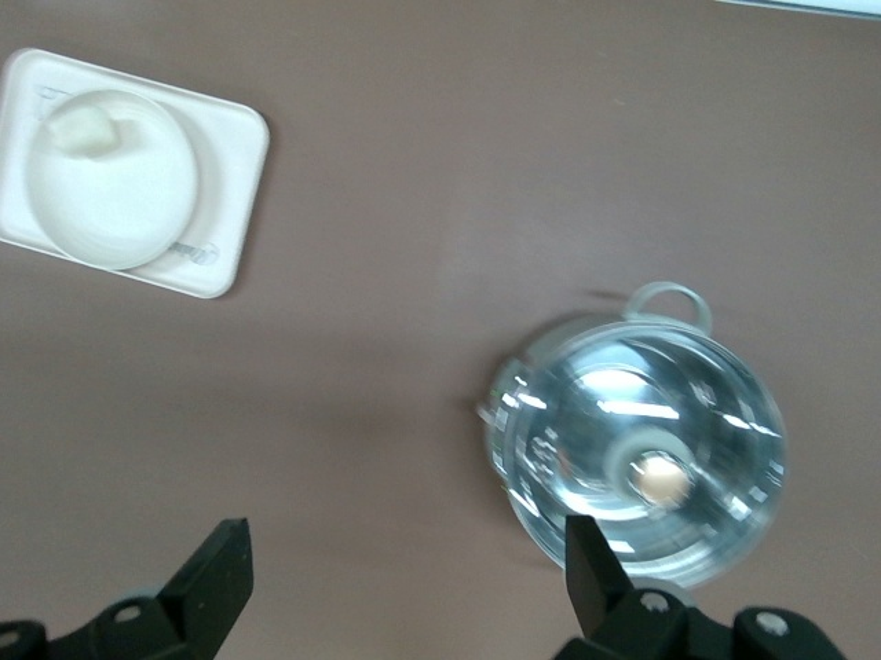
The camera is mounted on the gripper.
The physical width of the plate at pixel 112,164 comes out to 19.3 cm.
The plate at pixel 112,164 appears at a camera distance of 60.3 cm.
